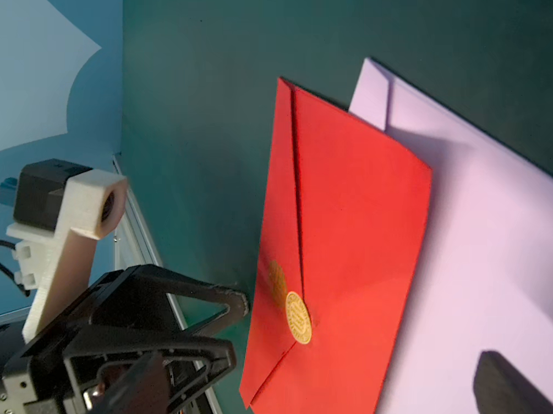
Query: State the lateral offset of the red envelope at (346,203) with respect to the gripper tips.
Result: 1.4 cm to the right.
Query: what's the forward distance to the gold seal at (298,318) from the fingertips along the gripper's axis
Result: 8.6 cm.
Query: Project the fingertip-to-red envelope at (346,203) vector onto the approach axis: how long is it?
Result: 7.7 cm.
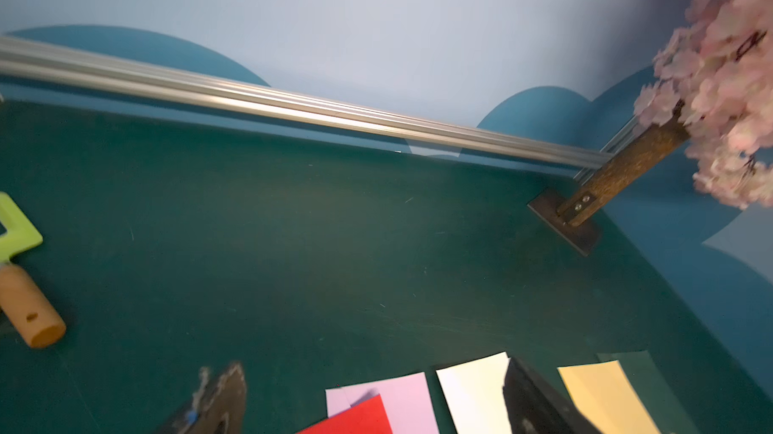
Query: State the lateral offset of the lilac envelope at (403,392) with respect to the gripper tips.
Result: 3.1 cm to the right.
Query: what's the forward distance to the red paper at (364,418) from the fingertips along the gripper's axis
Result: 9.3 cm.
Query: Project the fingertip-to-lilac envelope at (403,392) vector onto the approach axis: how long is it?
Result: 11.9 cm.
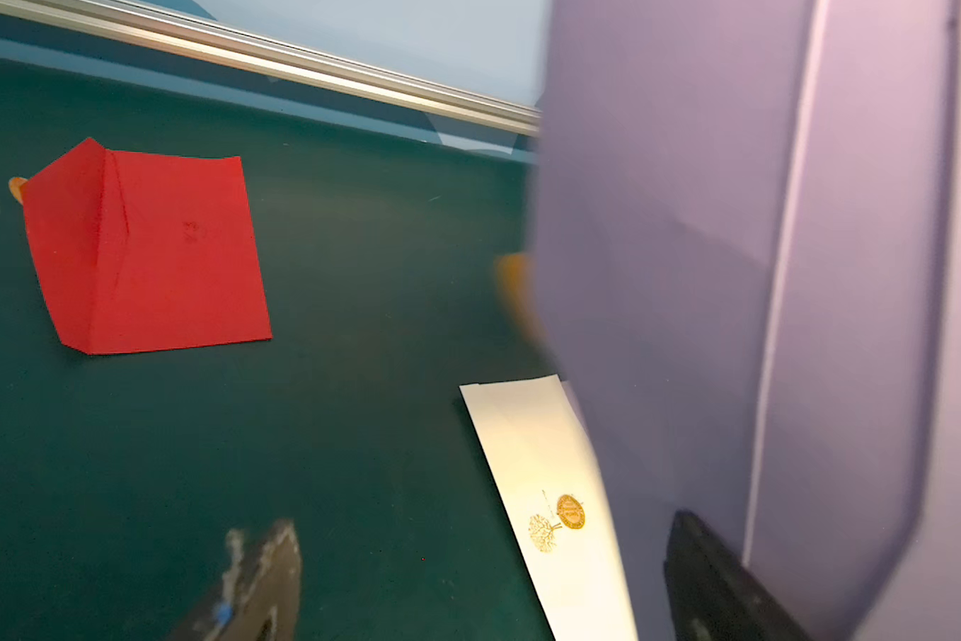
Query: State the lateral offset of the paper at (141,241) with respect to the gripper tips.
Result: 26.5 cm to the left.
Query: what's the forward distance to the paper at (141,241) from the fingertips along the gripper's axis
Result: 27.1 cm.
